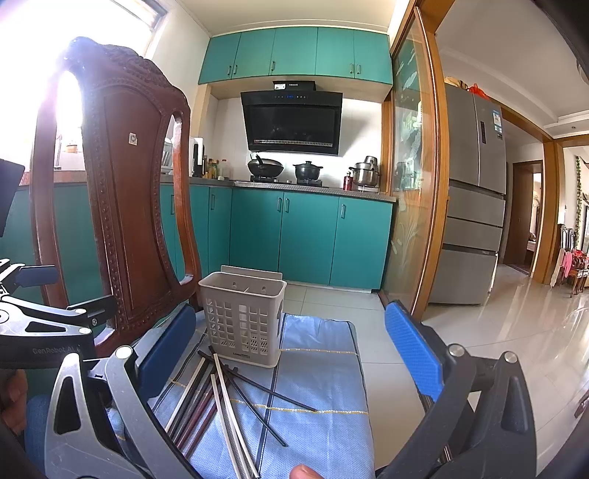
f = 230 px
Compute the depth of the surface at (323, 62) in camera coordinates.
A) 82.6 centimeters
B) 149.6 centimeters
B)
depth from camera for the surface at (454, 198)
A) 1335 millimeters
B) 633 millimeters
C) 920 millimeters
A)
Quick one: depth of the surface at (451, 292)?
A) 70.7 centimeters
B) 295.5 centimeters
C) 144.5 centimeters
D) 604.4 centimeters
C)
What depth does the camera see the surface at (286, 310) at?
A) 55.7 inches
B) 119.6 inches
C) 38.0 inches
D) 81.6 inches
A)
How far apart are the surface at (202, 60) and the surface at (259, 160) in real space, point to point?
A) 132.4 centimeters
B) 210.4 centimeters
A)
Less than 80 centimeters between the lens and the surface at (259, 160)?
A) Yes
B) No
B)
